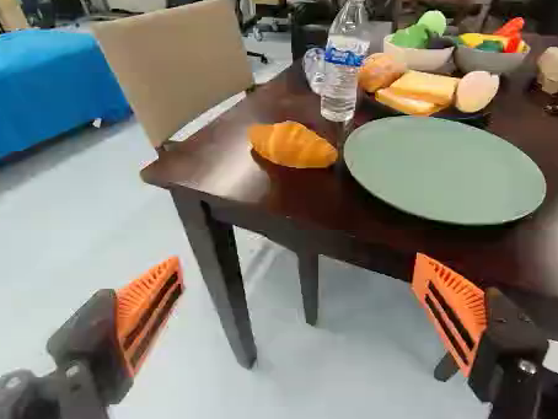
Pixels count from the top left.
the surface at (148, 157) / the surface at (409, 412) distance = 176.6 cm.
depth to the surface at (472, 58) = 64.3 cm.
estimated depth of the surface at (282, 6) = 340.4 cm.
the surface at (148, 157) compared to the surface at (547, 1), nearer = The surface at (148, 157).
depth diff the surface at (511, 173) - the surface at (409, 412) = -44.8 cm.
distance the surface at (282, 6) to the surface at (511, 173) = 383.5 cm.
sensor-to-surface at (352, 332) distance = 100.0 cm.
